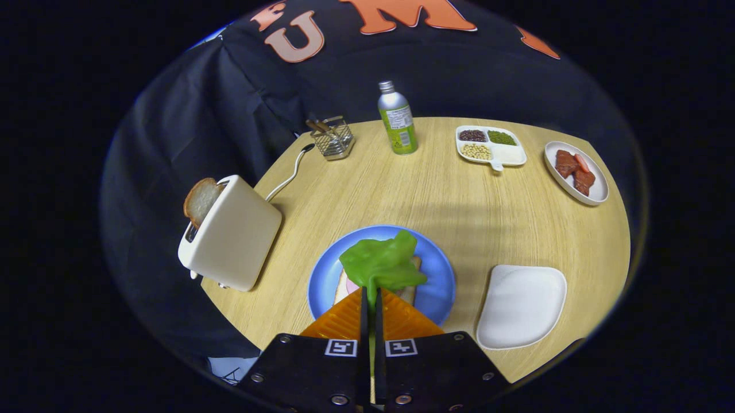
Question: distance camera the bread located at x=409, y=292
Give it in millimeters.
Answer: Somewhere near 198 millimeters.

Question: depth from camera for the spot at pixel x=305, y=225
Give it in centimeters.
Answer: I'd say 38.2 centimeters.

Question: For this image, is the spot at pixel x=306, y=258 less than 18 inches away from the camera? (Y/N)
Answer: Y

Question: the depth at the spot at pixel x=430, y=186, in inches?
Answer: 13.6 inches or so.

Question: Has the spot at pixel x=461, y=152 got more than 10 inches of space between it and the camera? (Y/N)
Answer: Y

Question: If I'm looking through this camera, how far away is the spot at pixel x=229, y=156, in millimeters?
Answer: The camera is 747 millimeters from the spot at pixel x=229, y=156.

